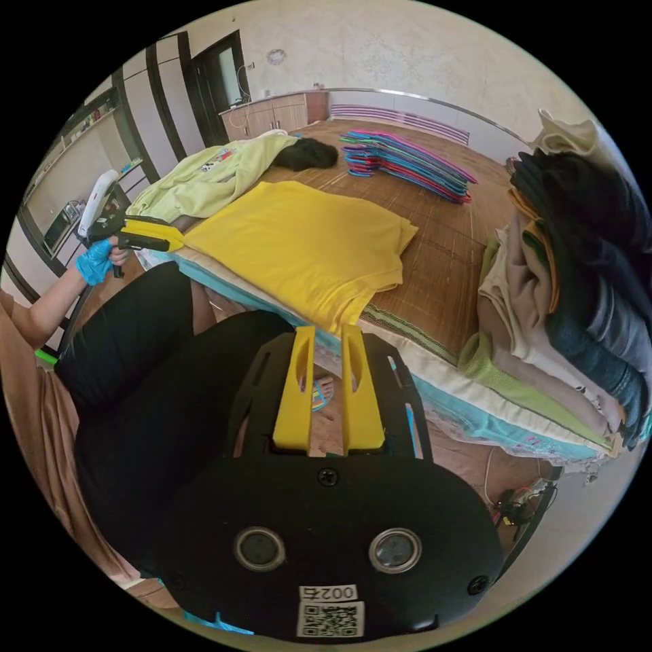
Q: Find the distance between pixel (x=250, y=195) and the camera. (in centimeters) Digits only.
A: 41.7
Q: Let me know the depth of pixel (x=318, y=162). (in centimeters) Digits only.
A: 51.9
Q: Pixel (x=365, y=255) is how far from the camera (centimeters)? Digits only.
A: 30.9
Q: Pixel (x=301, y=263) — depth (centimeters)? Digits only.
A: 30.3
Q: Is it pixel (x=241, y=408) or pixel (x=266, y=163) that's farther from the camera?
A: pixel (x=266, y=163)
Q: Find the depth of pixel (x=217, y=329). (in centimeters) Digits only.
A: 28.4
